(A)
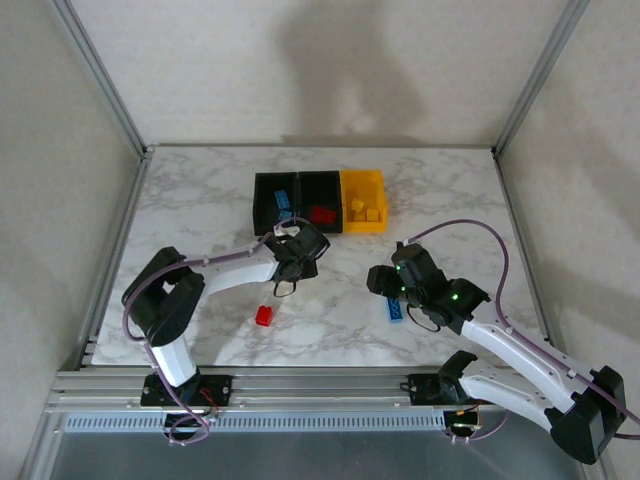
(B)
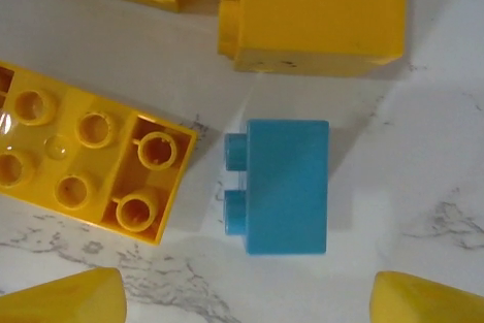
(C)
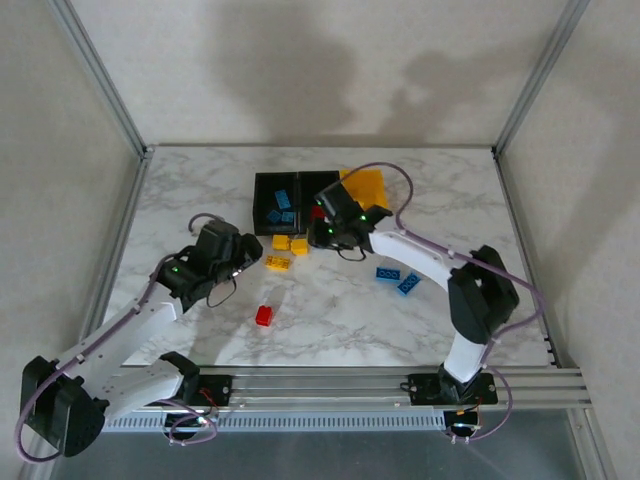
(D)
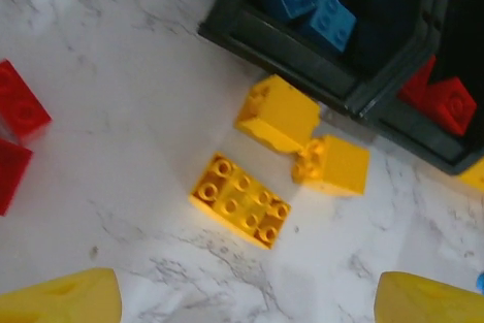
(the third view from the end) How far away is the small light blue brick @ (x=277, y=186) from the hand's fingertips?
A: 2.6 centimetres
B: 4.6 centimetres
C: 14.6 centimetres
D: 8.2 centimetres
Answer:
A
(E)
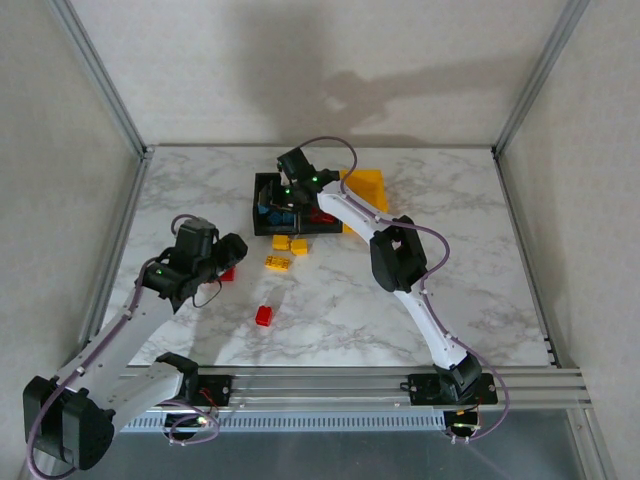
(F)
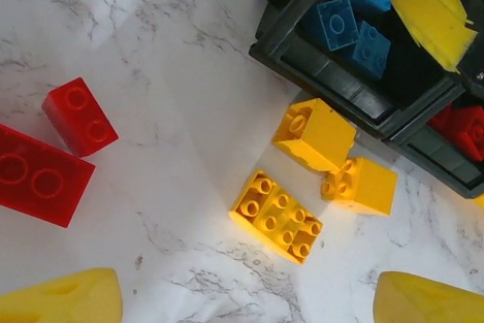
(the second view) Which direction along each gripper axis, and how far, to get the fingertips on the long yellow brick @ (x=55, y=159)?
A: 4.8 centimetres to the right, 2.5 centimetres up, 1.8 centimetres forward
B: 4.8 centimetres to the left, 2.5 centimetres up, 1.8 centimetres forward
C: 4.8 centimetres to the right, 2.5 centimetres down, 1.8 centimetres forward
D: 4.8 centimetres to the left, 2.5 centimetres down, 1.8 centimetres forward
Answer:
B
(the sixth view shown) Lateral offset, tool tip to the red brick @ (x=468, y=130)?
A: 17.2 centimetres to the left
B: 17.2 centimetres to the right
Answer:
B
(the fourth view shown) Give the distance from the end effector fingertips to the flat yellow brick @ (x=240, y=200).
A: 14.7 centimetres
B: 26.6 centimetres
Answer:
A
